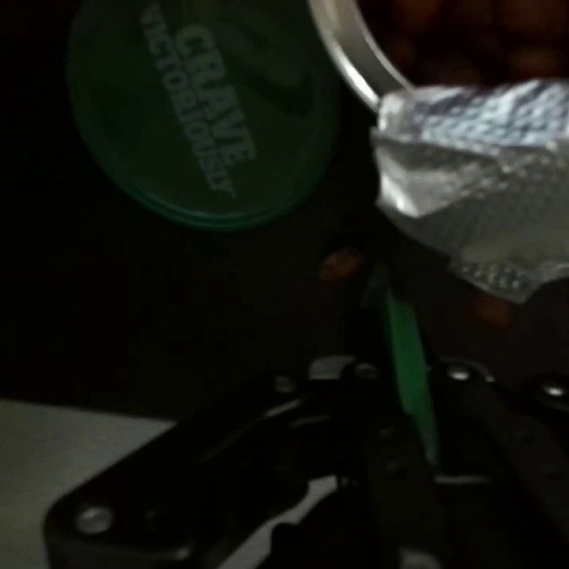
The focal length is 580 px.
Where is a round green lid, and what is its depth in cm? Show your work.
Pixel: (201, 80)
Edges: (73, 114), (338, 114)
Span in pixels = 338 − 73 = 265 px
Actual span ≈ 8.6 cm
Distance = focal length × actual span / span in pixels = 580 × 8.6 / 265 = 18.8 cm
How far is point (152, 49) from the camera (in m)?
0.176
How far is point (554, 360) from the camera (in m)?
0.223
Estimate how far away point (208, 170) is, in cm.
19.7
